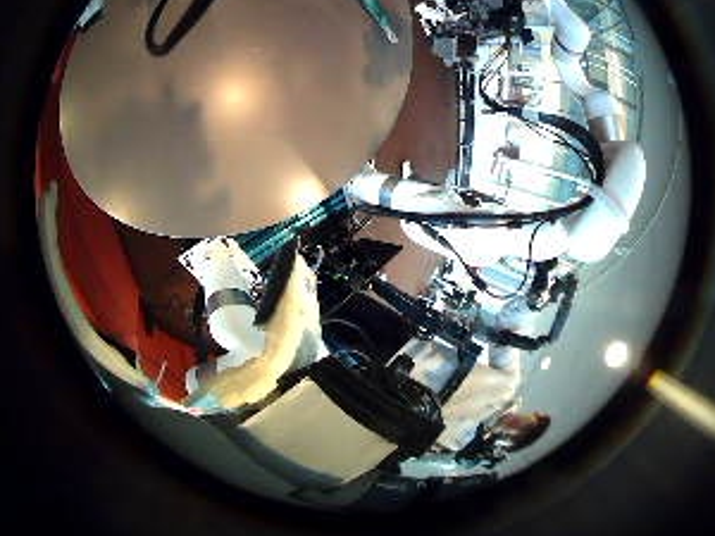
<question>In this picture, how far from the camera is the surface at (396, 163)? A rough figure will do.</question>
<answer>Around 157 cm.</answer>
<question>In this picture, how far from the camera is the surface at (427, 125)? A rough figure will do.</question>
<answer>Around 155 cm.</answer>
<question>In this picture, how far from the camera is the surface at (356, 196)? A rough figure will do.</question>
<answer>Around 50 cm.</answer>
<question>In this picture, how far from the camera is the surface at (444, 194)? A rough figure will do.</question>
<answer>Around 34 cm.</answer>
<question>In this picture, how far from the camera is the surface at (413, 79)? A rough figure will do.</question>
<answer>Around 103 cm.</answer>
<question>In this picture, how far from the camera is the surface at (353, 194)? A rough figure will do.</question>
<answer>Around 49 cm.</answer>
